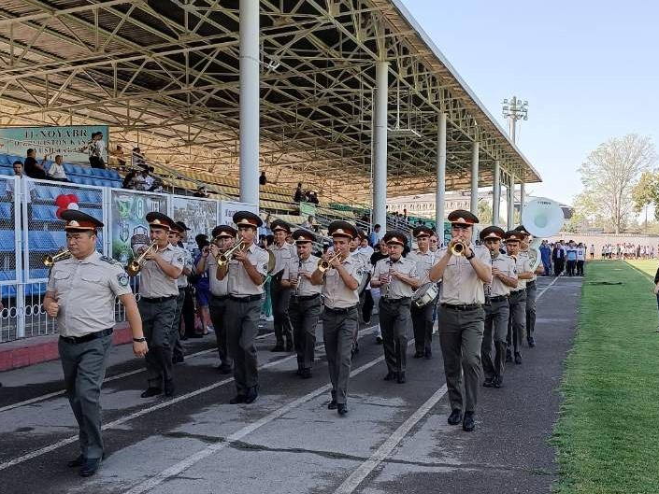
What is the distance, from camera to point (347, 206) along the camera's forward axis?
146 ft

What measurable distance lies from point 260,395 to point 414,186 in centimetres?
5550

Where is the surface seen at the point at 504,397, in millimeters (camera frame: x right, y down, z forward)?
(1974, 1699, 7378)

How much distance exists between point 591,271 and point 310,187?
2701cm

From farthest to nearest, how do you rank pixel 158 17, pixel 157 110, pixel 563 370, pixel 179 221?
pixel 157 110 > pixel 158 17 > pixel 179 221 > pixel 563 370

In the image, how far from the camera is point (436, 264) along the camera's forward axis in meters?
6.06

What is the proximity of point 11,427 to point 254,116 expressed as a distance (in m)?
9.74

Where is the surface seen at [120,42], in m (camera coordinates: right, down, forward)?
(-6.58, -6.45, 21.17)

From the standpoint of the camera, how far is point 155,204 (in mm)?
12119

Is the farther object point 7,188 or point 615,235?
point 615,235

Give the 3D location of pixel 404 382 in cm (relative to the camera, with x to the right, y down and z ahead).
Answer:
(93, 169, 818)

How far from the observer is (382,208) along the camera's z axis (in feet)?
73.3

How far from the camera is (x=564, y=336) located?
12.3 m

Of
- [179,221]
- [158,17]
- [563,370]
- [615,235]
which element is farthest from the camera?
[615,235]

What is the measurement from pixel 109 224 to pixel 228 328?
4.95 m

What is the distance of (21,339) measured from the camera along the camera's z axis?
9797 mm

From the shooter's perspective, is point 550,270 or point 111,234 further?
point 550,270

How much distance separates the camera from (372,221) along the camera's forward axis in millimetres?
22596

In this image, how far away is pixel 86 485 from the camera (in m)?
4.72

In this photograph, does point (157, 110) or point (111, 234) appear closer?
point (111, 234)

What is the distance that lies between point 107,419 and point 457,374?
11.1ft

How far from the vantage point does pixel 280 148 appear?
133 ft

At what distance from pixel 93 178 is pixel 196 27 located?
5.47m
